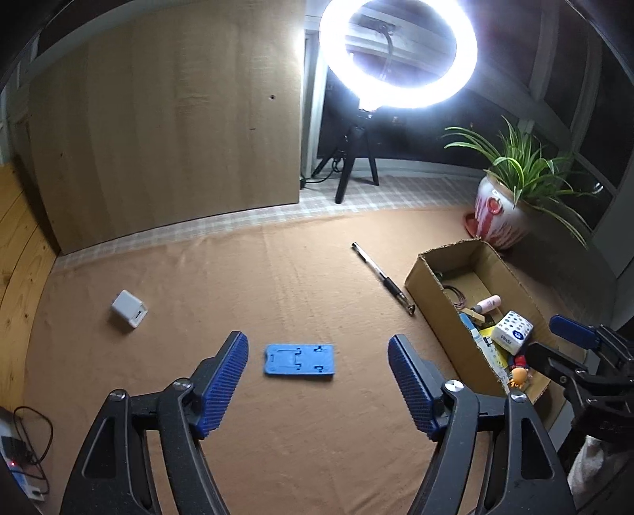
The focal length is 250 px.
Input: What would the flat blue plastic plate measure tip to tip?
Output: 8.4 centimeters
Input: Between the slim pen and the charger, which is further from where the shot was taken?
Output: the slim pen
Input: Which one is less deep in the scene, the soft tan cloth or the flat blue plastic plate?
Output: the flat blue plastic plate
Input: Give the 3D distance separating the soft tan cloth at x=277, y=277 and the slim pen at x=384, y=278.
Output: 16.7 centimeters
